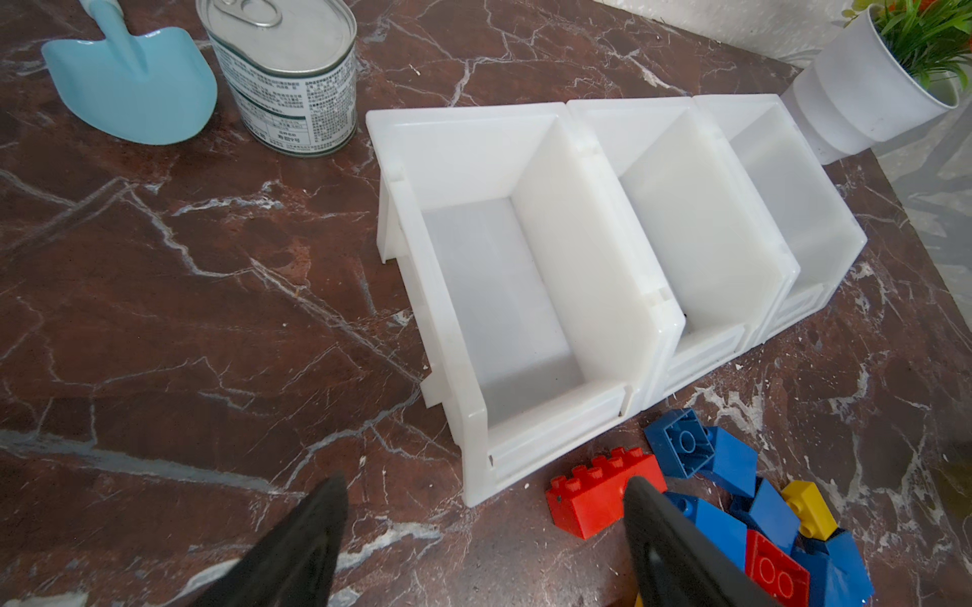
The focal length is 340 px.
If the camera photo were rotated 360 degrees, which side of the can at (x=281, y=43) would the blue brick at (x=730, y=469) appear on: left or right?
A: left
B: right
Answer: B: right
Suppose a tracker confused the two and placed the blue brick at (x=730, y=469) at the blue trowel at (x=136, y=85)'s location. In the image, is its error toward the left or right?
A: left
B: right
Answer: A: left
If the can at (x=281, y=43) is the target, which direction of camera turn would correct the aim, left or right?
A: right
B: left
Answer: B: left
